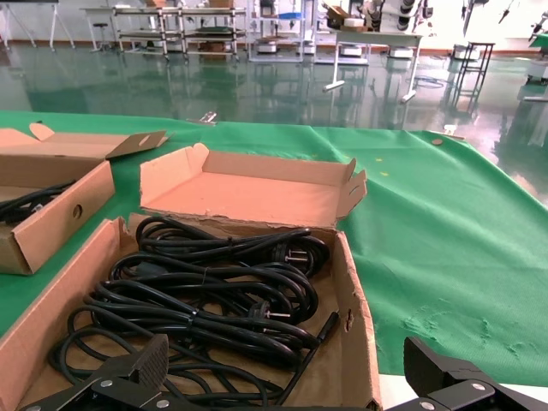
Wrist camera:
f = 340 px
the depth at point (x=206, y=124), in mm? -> The depth is 723 mm.
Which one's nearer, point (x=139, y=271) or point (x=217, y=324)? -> Point (x=217, y=324) is nearer.
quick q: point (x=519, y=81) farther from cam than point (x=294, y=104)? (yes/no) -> Yes
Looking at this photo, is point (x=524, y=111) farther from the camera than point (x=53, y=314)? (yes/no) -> Yes
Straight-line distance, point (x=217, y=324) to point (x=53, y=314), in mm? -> It comes to 129 mm.
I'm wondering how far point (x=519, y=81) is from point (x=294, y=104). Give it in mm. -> The distance is about 2720 mm.
